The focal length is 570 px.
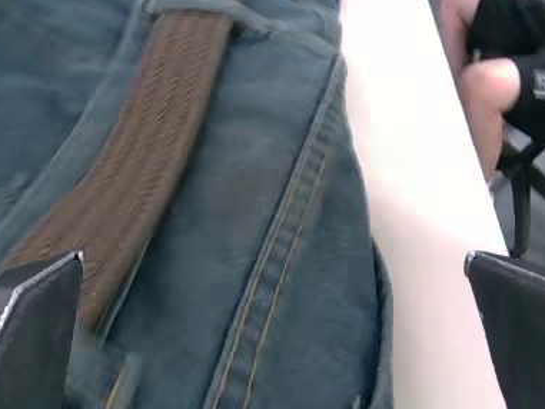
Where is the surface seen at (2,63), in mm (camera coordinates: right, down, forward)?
(-95, -50, 195)

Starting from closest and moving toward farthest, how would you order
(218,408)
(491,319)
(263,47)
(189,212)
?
(491,319) → (218,408) → (189,212) → (263,47)

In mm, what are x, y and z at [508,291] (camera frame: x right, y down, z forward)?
(37, 14, 90)

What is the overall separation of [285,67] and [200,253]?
0.110 meters

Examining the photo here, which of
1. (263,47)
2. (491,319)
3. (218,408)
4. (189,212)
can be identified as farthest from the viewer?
(263,47)

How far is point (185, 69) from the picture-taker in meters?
0.219

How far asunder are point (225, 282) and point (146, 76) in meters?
0.095

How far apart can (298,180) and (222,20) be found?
9.3 cm

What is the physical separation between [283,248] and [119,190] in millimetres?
52

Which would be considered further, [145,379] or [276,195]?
[276,195]

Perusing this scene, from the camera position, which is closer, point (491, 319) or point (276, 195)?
point (491, 319)

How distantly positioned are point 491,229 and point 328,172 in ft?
0.359

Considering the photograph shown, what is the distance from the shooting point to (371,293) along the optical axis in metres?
0.180

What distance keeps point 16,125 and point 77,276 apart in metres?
0.100

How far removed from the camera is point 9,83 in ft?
0.616

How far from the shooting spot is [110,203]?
0.161 m

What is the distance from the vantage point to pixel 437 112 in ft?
1.108

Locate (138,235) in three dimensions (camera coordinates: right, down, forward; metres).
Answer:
(-0.038, 0.009, 0.156)

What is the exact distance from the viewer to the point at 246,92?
0.225m

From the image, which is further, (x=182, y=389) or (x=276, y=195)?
(x=276, y=195)

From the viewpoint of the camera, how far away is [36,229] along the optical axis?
14.7cm

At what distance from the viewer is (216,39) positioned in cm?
23.7

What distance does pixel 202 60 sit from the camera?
0.224m
